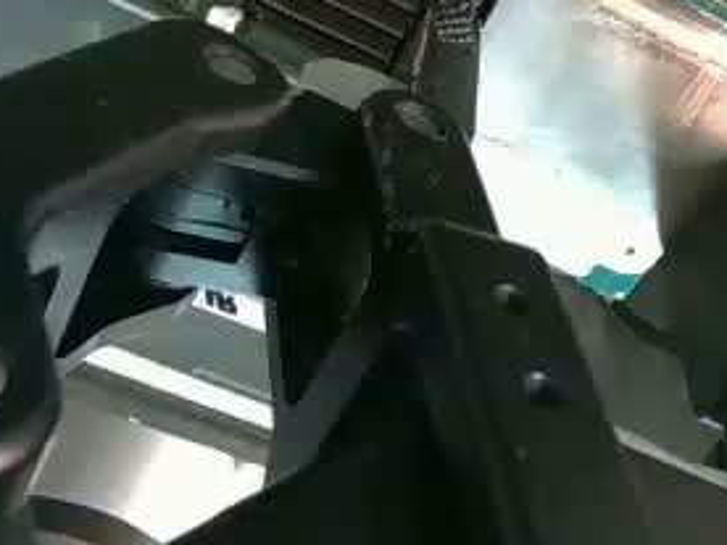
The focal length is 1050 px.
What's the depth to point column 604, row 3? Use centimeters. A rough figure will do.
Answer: 14 cm
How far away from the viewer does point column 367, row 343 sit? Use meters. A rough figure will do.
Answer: 0.09 m
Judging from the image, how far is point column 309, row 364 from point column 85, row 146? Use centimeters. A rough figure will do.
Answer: 3 cm
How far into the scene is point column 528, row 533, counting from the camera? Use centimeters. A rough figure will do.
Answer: 7 cm
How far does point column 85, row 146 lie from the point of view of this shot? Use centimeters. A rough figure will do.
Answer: 9 cm
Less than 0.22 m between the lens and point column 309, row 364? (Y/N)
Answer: Y
